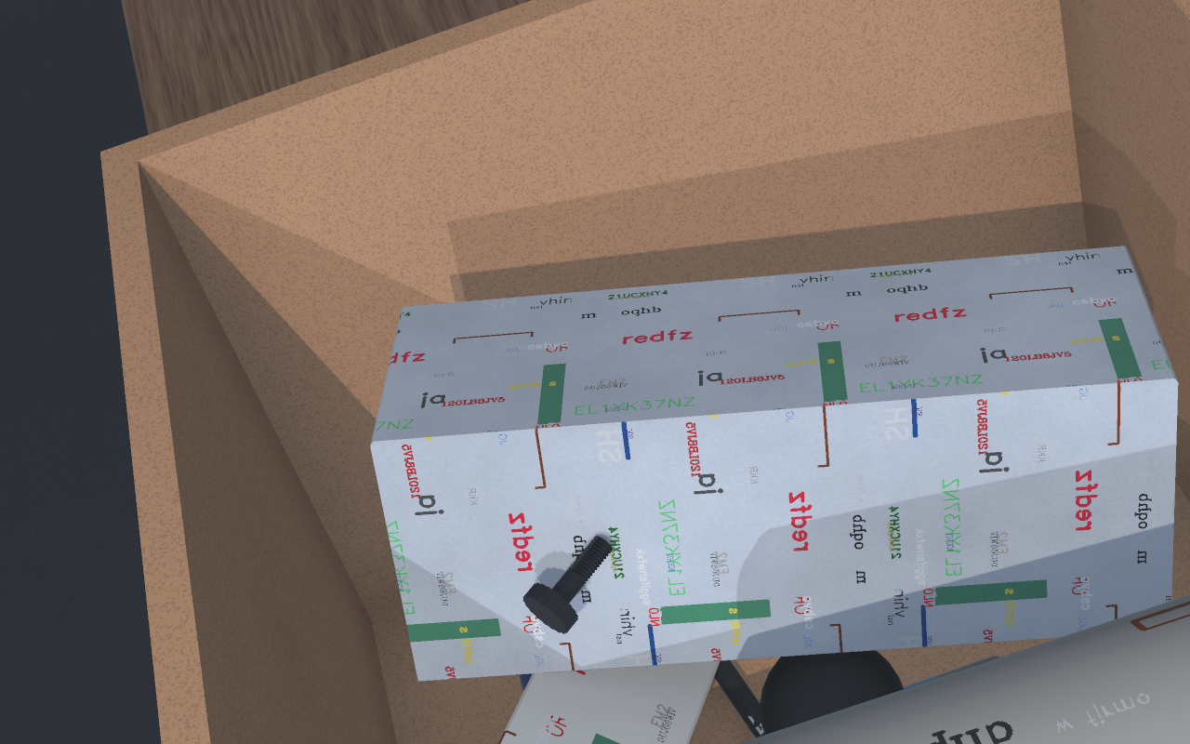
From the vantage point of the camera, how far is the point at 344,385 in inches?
27.14

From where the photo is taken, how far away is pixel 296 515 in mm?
677

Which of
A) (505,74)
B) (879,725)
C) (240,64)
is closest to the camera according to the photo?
(879,725)

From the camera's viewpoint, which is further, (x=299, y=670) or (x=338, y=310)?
(x=338, y=310)

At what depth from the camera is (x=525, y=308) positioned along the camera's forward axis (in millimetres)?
588

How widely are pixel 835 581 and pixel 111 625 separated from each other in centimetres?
143.6

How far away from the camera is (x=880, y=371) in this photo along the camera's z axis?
1.768 ft

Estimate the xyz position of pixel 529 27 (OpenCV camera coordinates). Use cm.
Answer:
(-1.9, -10.0, 61.7)

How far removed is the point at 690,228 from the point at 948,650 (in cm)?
16.2

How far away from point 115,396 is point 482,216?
1523 millimetres

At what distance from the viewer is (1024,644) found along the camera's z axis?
0.686 m

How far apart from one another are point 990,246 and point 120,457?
1.463 metres

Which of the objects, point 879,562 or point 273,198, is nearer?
point 879,562

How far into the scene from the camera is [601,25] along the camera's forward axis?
623mm

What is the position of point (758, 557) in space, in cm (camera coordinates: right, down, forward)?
(4.2, 4.8, 55.2)

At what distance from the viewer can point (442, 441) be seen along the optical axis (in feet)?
1.761

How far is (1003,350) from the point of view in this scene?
54.1cm
